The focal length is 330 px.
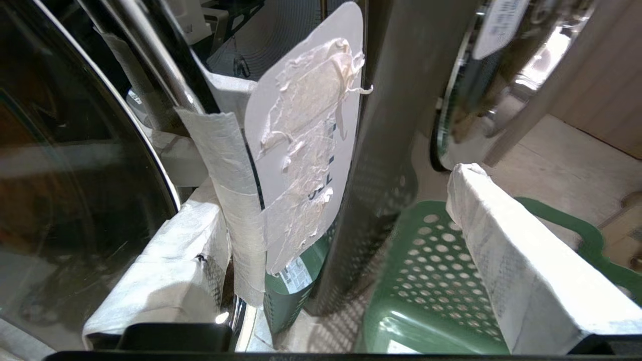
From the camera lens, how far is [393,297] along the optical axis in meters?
0.548
